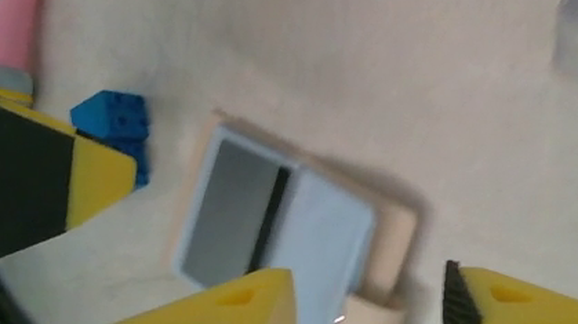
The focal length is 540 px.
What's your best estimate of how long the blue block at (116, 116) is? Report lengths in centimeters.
5.1 centimeters
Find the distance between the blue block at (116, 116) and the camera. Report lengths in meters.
0.355 meters
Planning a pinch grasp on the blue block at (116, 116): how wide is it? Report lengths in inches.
1.3 inches
